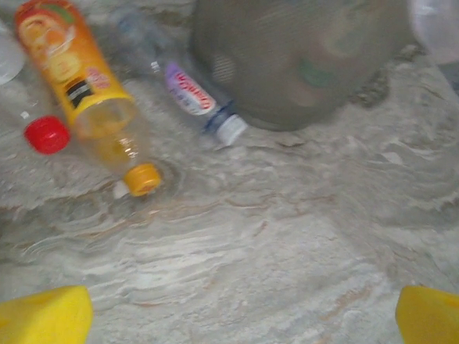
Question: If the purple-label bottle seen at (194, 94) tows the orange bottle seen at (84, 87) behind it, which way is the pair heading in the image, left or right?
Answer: right

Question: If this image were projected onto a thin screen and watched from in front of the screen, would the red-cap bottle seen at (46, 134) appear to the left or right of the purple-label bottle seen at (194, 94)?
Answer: left

